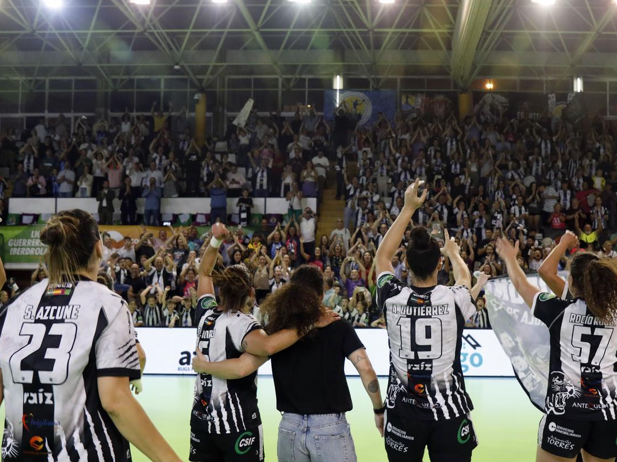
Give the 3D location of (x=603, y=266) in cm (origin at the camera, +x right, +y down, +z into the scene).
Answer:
(174, 21, 407)

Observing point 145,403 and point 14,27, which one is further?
point 14,27

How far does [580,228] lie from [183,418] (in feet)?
39.3

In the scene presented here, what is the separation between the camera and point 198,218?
839 inches

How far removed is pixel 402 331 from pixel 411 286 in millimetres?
267

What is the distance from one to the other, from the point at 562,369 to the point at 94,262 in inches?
109

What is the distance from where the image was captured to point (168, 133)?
24924 millimetres

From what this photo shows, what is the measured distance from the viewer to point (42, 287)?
2.86 m

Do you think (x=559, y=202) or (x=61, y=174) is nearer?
(x=559, y=202)

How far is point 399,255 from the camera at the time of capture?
646 inches

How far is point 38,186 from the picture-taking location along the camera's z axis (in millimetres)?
22795

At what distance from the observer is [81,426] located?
2.71 metres

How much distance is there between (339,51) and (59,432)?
2459 cm

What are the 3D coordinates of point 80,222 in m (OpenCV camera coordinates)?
(-0.90, -0.03, 3.01)

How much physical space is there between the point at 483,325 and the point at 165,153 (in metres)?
13.5

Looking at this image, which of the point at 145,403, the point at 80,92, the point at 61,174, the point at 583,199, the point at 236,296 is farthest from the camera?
the point at 80,92

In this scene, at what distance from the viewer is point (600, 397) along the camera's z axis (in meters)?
4.08

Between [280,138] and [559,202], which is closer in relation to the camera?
[559,202]

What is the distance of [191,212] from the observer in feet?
70.4

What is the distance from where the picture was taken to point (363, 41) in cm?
2418

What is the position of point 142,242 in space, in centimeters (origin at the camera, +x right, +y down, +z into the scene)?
(-395, 30, 1799)

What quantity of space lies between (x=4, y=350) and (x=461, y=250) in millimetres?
14073

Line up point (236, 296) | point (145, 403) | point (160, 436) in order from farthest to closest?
point (145, 403), point (236, 296), point (160, 436)
